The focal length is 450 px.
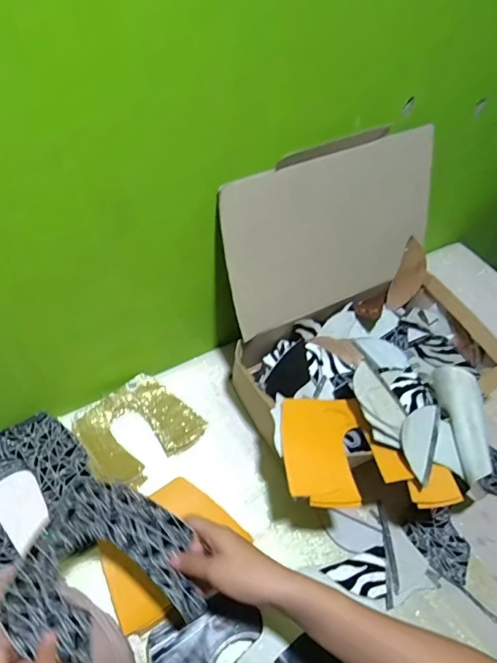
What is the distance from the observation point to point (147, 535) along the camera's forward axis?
41.9 cm

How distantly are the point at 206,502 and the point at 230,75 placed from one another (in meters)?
0.45

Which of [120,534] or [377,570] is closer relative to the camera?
[120,534]

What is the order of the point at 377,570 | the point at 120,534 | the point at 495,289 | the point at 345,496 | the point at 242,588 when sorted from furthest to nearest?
the point at 495,289 → the point at 377,570 → the point at 345,496 → the point at 120,534 → the point at 242,588

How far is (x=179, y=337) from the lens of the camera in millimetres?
648

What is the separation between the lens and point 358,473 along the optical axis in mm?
589

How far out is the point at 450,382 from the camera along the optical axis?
21.73 inches

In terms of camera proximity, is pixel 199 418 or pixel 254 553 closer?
pixel 254 553

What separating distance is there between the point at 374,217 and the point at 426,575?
0.47 m

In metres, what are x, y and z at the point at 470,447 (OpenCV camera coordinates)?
(0.245, 0.132, 0.509)

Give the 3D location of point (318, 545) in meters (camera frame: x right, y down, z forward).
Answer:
(0.086, 0.264, 0.533)

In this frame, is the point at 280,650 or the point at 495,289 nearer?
the point at 280,650

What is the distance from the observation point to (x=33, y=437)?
0.56m

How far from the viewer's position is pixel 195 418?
0.62 m

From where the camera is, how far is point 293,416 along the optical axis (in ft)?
1.69

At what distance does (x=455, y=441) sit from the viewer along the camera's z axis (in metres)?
0.52

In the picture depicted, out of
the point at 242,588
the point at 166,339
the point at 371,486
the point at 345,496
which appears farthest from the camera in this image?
the point at 166,339

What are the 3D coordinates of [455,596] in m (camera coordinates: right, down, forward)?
(0.239, 0.309, 0.507)

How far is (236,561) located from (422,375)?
0.38m

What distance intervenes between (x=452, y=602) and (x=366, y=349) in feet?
1.06

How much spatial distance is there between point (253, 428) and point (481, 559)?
0.32m

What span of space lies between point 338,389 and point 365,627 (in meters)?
0.30

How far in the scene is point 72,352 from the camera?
566 millimetres
